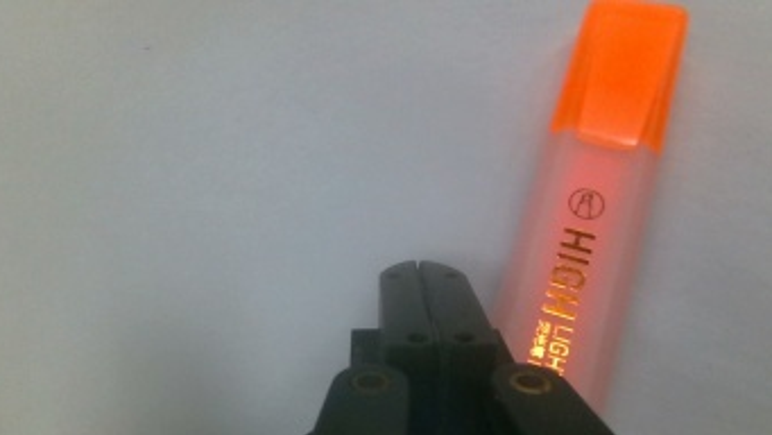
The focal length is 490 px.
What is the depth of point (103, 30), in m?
0.16
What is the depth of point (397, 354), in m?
0.07
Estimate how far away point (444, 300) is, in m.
0.09
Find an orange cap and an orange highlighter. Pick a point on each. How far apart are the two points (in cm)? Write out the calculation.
Orange cap: pixel (616, 91), depth ≈ 11.0 cm
Orange highlighter: pixel (564, 295), depth ≈ 10.6 cm
Gap in the image plane ≈ 4.7 cm
Depth gap = 11.0 − 10.6 = 0.4 cm
Straight-line distance = √(gap in the image plane² + depth gap²) = √(4.7² + 0.4²) = 4.7 cm
